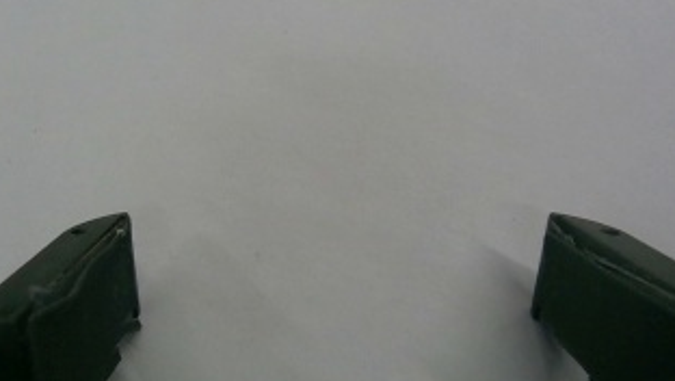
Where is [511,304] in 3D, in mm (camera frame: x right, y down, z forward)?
(38, 25, 106)

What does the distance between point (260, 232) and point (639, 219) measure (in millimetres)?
91

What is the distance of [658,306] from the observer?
0.212 feet

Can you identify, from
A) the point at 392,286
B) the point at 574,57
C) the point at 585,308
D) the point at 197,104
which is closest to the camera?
the point at 585,308

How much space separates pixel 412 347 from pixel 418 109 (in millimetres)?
64

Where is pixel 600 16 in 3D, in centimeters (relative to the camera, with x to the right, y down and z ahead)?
(8.2, -5.4, 15.6)

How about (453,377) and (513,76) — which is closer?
(453,377)

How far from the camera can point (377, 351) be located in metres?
0.098

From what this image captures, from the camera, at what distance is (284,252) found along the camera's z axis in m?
0.107

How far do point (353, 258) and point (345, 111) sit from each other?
42 millimetres

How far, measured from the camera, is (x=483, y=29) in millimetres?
149

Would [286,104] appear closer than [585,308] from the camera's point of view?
No

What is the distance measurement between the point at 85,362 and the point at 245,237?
0.047 m

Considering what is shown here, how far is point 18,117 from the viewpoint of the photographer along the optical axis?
0.390ft

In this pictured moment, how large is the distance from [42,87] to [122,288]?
0.080 metres

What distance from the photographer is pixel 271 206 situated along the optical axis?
112 mm

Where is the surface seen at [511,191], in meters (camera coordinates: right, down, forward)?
(0.043, 0.000, 0.121)

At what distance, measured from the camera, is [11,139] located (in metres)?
0.116

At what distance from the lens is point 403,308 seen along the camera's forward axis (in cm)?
10.3

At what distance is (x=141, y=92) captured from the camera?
0.414 ft

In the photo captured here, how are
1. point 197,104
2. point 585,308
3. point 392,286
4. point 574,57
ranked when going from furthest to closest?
point 574,57 > point 197,104 > point 392,286 > point 585,308

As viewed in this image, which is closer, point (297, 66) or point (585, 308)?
point (585, 308)

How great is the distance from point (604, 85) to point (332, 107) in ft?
0.257
